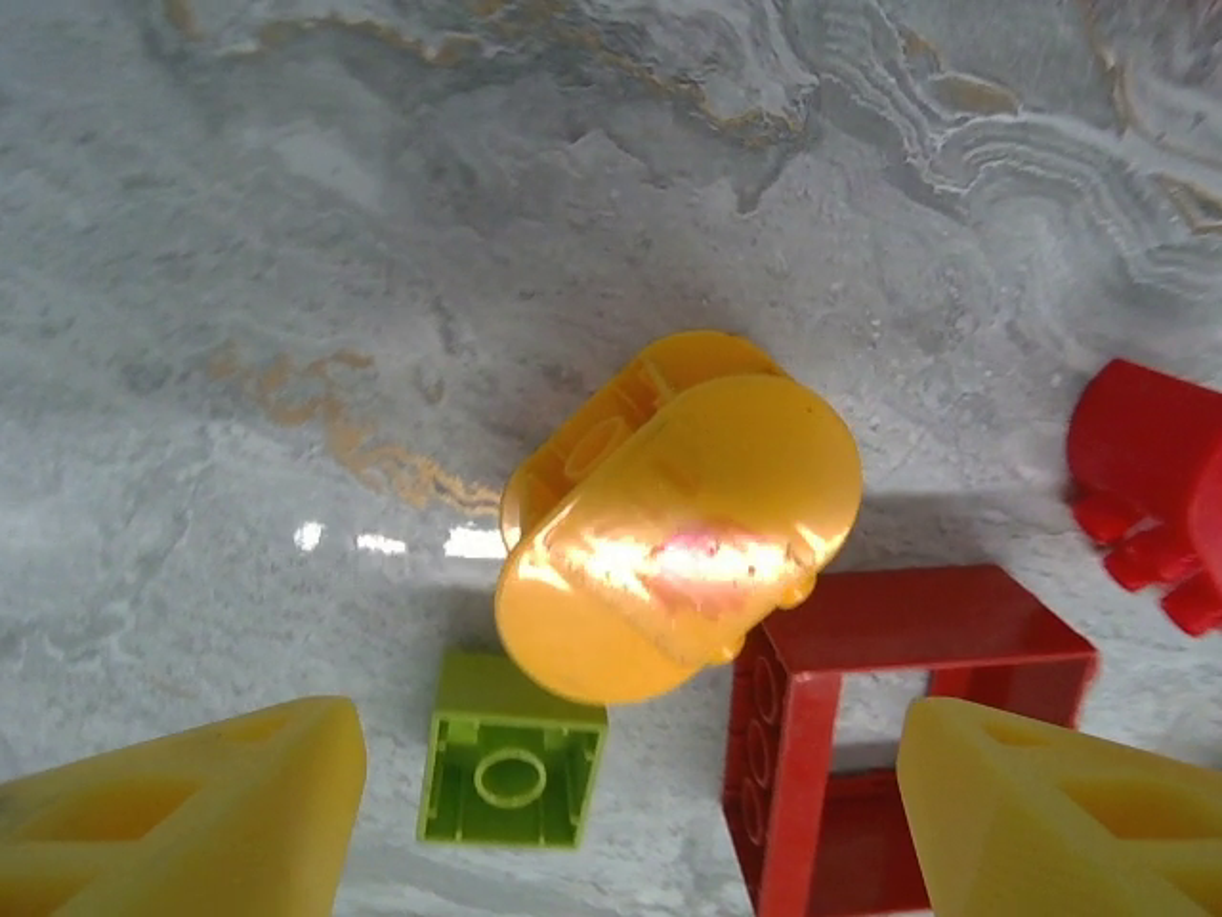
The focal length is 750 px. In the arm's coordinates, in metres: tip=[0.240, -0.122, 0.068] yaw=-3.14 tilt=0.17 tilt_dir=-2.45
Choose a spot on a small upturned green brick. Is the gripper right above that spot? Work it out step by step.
Small upturned green brick: pixel (512, 774)
Going straight down, the gripper lands at: (608, 626)
Error right in the picture: about -0.017 m
Error up in the picture: about -0.041 m
Picture right, in the arm's axes = (cos(yaw), sin(yaw)) = (cos(-3.14), sin(-3.14)) = (-1.000, -0.002)
Picture up, in the arm's axes = (-sin(yaw), cos(yaw)) = (0.002, -1.000)
Move = error right * picture right + error up * picture up = -0.017 * (-1.000, -0.002) + (-0.041) * (0.002, -1.000) = (0.017, 0.041) m
Target = tip + move = (0.240, -0.122) + (0.017, 0.041) = (0.257, -0.081) m
Distance to move = sqrt(0.017^2 + 0.041^2) = 0.044 m
Lined up (within 0.02 m)? 0.044 >= 0.02, so no
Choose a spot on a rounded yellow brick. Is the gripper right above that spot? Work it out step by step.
Rounded yellow brick: pixel (678, 520)
Going straight down, the gripper lands at: (608, 626)
Error right in the picture: about 0.011 m
Error up in the picture: about 0.018 m
Picture right, in the arm's axes = (cos(yaw), sin(yaw)) = (cos(-3.14), sin(-3.14)) = (-1.000, -0.002)
Picture up, in the arm's axes = (-sin(yaw), cos(yaw)) = (0.002, -1.000)
Move = error right * picture right + error up * picture up = 0.011 * (-1.000, -0.002) + 0.018 * (0.002, -1.000) = (-0.011, -0.018) m
Target = tip + move = (0.240, -0.122) + (-0.011, -0.018) = (0.229, -0.140) m
Distance to move = sqrt((-0.011)^2 + (-0.018)^2) = 0.021 m
Lined up (within 0.02 m)? 0.021 >= 0.02, so no
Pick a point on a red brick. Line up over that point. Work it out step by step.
Red brick: pixel (1156, 493)
Going straight down, the gripper lands at: (608, 626)
Error right in the picture: about 0.099 m
Error up in the picture: about 0.014 m
Picture right, in the arm's axes = (cos(yaw), sin(yaw)) = (cos(-3.14), sin(-3.14)) = (-1.000, -0.002)
Picture up, in the arm's axes = (-sin(yaw), cos(yaw)) = (0.002, -1.000)
Move = error right * picture right + error up * picture up = 0.099 * (-1.000, -0.002) + 0.014 * (0.002, -1.000) = (-0.099, -0.014) m
Target = tip + move = (0.240, -0.122) + (-0.099, -0.014) = (0.141, -0.136) m
Distance to move = sqrt((-0.099)^2 + (-0.014)^2) = 0.100 m
Already lined up (within 0.02 m)? 0.100 >= 0.02, so no
